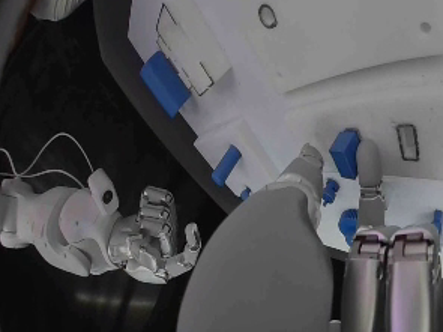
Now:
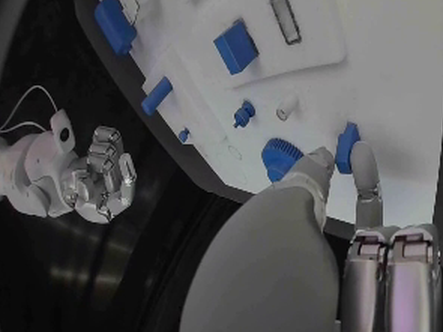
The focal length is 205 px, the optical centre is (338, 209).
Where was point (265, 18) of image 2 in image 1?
[385, 136]
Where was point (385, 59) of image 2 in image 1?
out of view
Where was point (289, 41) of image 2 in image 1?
[405, 158]
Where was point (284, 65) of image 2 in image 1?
[394, 172]
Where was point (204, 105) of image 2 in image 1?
[277, 175]
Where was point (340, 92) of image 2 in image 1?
[436, 192]
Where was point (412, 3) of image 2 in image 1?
out of view
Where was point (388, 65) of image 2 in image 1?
out of view
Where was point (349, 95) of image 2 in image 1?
out of view
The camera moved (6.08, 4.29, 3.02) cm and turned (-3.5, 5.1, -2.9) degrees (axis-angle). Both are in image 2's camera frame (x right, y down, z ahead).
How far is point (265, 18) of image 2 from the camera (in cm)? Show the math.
Same point in image 1: (385, 136)
Lens distortion: too large to triangulate
Depth by eye ≈ 9.0 cm
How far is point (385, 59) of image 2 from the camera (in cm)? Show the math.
Same point in image 1: out of view, so can't triangulate
Depth by eye ≈ 9.2 cm
